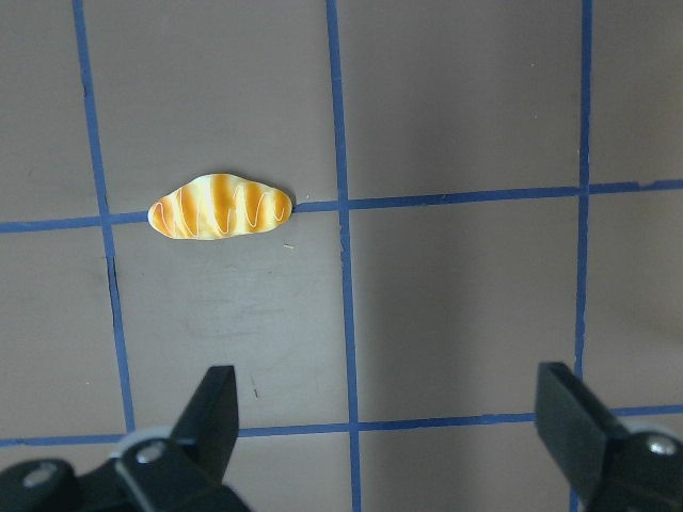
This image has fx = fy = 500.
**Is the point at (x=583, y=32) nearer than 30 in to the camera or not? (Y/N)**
Y

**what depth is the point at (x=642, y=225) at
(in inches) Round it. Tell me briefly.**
I'd estimate 20 in.

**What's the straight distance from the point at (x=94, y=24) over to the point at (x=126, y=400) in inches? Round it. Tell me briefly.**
Estimated: 15 in.

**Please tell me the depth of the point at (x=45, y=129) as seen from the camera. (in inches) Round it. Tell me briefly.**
The camera is 19 in from the point at (x=45, y=129).

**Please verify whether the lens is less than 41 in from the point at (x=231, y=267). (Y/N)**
Y

